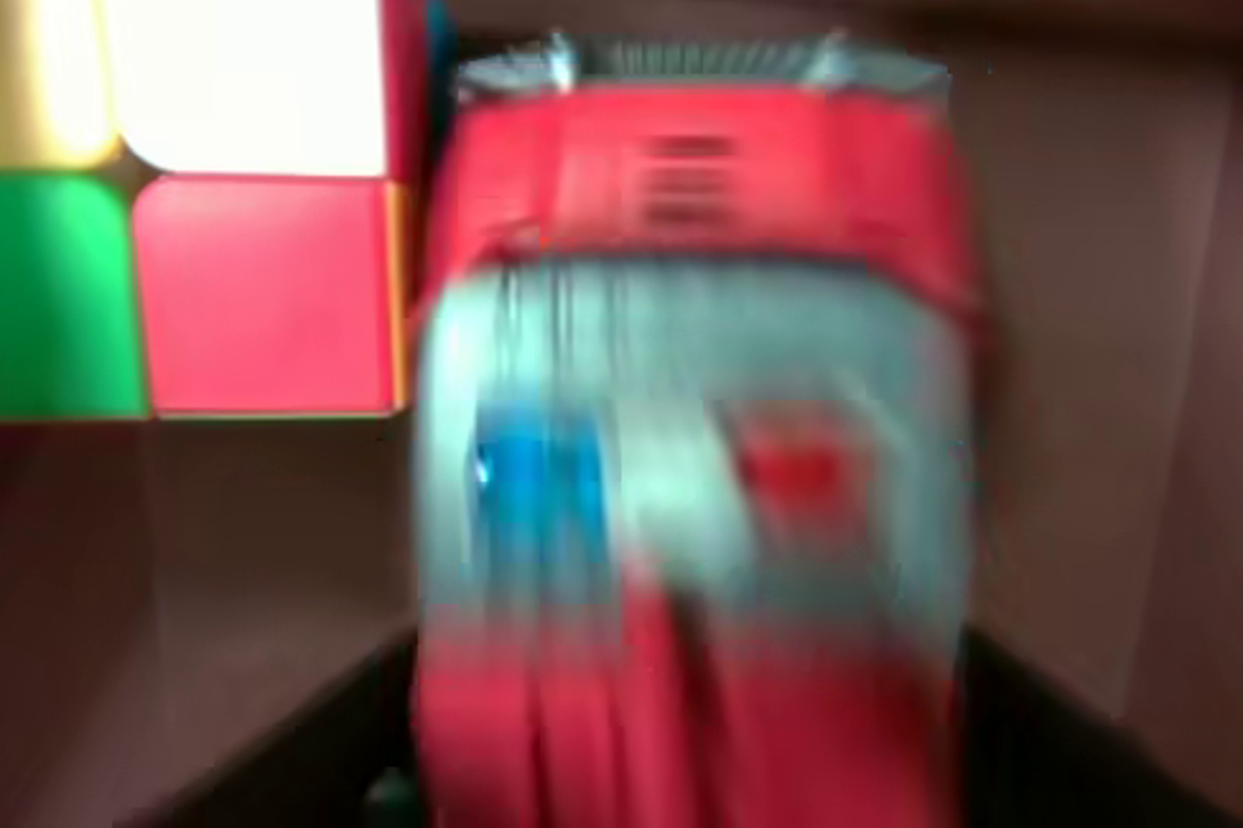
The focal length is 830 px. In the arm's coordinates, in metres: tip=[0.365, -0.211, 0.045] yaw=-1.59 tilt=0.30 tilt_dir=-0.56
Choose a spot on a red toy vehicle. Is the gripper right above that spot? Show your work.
Red toy vehicle: pixel (691, 421)
Spot straight below the gripper: (652, 502)
Error right in the picture ~ -0.005 m (measured in the arm's xy plane; from this camera angle, the point appears right of the landing spot)
Error up in the picture ~ 0.035 m
Picture right, in the arm's axes = (cos(yaw), sin(yaw)) = (cos(-1.59), sin(-1.59)) = (-0.019, -1.000)
Picture up, in the arm's axes = (-sin(yaw), cos(yaw)) = (1.000, -0.019)
Move = error right * picture right + error up * picture up = -0.005 * (-0.019, -1.000) + 0.035 * (1.000, -0.019) = (0.035, 0.004) m
New position = tip + move = (0.365, -0.211) + (0.035, 0.004) = (0.400, -0.207) m
Length of the move = sqrt(0.035**2 + 0.004**2) = 0.035 m
Lined up (within 0.02 m)? 0.035 >= 0.02, so no
